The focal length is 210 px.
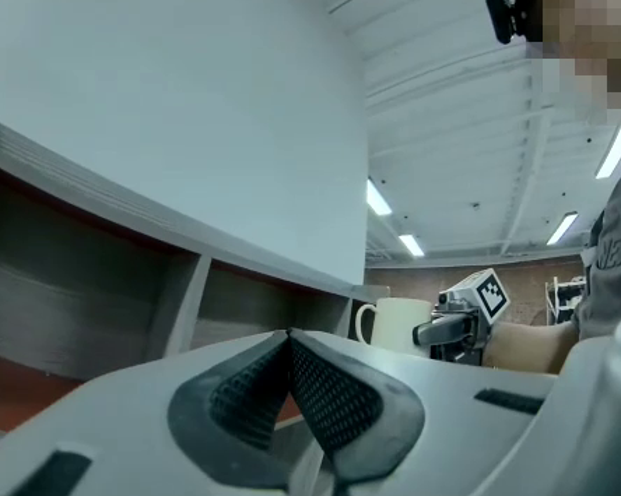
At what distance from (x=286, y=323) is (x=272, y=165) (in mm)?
368

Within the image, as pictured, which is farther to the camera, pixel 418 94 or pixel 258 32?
pixel 418 94

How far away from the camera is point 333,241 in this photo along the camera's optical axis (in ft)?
2.147

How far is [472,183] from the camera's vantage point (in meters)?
2.448

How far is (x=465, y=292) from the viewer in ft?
0.975

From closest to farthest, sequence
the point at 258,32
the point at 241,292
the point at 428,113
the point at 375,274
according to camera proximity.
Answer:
the point at 241,292, the point at 258,32, the point at 428,113, the point at 375,274

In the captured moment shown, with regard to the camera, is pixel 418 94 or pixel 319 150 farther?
pixel 418 94

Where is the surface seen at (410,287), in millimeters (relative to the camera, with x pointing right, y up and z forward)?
(2606, -1038, 5380)

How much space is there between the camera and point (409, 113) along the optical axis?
1.646 m

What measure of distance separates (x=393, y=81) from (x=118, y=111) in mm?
1882

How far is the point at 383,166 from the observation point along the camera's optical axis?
2.461m

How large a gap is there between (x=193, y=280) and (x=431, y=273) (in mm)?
6005

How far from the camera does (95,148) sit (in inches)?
7.29

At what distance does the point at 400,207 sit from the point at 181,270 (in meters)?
3.633

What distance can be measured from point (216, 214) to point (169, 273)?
14.4cm

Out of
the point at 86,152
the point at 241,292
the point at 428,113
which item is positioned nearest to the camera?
the point at 86,152

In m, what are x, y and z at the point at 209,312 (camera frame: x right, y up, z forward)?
(-0.168, -0.113, 0.327)

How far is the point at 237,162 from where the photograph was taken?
0.384 m

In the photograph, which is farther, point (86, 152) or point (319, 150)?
point (319, 150)

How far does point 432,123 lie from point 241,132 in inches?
81.50

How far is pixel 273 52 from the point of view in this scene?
0.477 m

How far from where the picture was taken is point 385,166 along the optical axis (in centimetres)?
245.8

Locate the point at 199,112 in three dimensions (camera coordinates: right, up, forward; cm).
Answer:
(-20.4, 25.6, 31.4)
